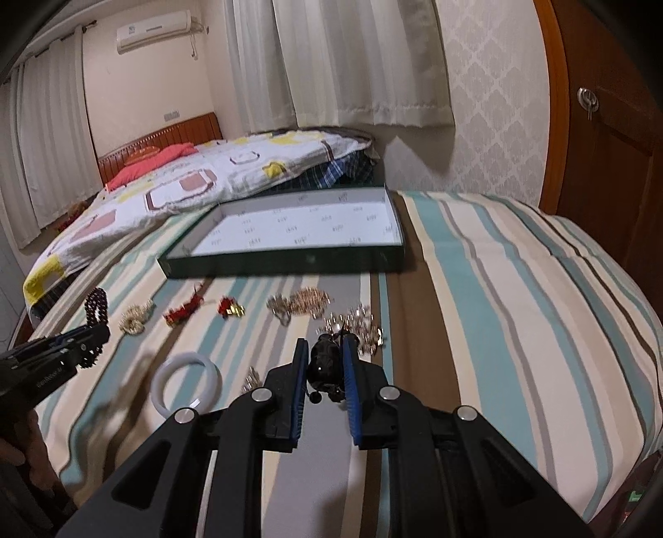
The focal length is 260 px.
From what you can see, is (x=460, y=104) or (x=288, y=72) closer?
(x=460, y=104)

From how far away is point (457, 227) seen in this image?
1.122 feet

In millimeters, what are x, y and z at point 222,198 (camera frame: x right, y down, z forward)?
(-320, -274, 732)

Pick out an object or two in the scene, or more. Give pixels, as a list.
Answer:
- white bangle [186, 383]

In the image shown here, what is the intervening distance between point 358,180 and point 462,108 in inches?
21.38

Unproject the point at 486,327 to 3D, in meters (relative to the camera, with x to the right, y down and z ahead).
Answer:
(0.149, 0.040, 0.196)

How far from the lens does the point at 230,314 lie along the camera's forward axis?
252mm

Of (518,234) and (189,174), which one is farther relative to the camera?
(189,174)

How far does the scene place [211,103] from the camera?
82.85 inches

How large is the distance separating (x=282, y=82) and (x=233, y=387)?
4.875 ft

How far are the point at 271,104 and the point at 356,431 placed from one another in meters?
1.526

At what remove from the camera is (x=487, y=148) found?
60.6 cm

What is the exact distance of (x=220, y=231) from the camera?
42.4 centimetres

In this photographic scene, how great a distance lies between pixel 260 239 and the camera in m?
0.377

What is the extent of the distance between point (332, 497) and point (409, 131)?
1.043 metres

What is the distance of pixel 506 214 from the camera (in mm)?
356

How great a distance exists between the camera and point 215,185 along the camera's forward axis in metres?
0.741

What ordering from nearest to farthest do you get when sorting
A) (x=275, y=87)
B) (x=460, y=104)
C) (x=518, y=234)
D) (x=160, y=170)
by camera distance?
(x=518, y=234) < (x=460, y=104) < (x=275, y=87) < (x=160, y=170)
